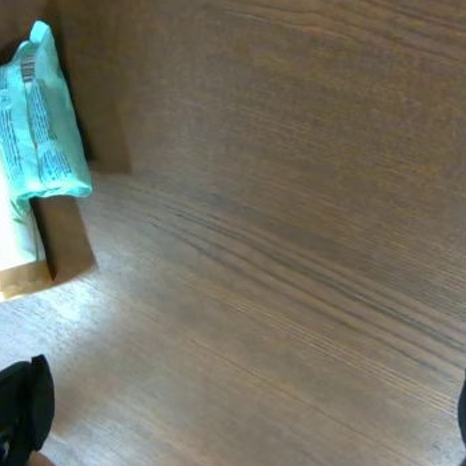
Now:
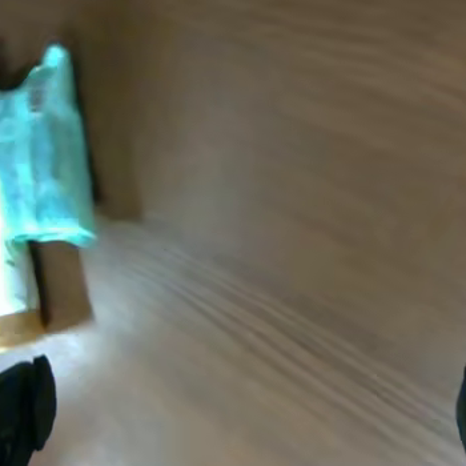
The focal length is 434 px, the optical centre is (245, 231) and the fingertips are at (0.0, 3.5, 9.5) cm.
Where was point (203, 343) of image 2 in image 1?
[196, 273]
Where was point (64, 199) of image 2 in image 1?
[61, 157]
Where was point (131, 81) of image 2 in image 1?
[110, 49]
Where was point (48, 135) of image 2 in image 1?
[41, 101]
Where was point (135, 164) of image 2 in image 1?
[120, 122]
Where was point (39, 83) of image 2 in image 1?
[27, 56]
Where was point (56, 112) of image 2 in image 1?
[46, 81]
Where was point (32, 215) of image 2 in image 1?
[35, 173]
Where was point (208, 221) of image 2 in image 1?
[190, 166]
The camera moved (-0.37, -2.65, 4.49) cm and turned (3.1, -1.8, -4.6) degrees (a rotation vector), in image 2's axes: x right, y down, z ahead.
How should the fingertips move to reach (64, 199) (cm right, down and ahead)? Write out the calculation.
In image 1: (61, 157)
Lens distortion: small
Corrected for the turn = (61, 157) rotated by (-3.1, 1.8, 4.6) degrees = (84, 168)
Parallax in y = 168 - 199 = -31 px
Pixels from centre = 168 - 231 = -63 px
Depth = (focal length * move down - pixels from centre * move ahead) / parallax = (434 * (-2.65) - (-63) * 4.49) / (-31) = (-1150.1 - (-282.87)) / (-31) = -867.23 / (-31) = 28.0 cm
Right of the camera = (x - centre x) * depth / focal length = (64 - 245) * 28.0 / 434 = -11.7 cm
Down from the camera = (y - centre y) * depth / focal length = (199 - 231) * 28.0 / 434 = -2.1 cm
From the fingertips = (right, down, depth) - fingertips = (-11.7, -2.1, 28.0) - (0.0, 3.5, 9.5) = (-11.7, -5.6, 18.5) cm
Between the fingers? no
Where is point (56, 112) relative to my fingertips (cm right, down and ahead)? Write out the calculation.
In image 1: (46, 81)
Lens distortion: small
Corrected for the turn = (46, 81) rotated by (-3.1, 1.8, 4.6) degrees = (77, 94)
Parallax in x = 77 - 56 = 21 px
Pixels from centre = 77 - 245 = -168 px
Depth = (focal length * move right - pixels from centre * move ahead) / parallax = (434 * (-0.37) - (-168) * 4.49) / 21 = (-160.58 - (-754.32)) / 21 = 593.74 / 21 = 28.3 cm
Right of the camera = (x - centre x) * depth / focal length = (56 - 245) * 28.3 / 434 = -12.3 cm
Down from the camera = (y - centre y) * depth / focal length = (112 - 231) * 28.3 / 434 = -7.8 cm
From the fingertips = (right, down, depth) - fingertips = (-12.3, -7.8, 28.3) - (0.0, 3.5, 9.5) = (-12.3, -11.3, 18.8) cm
Between the fingers? no
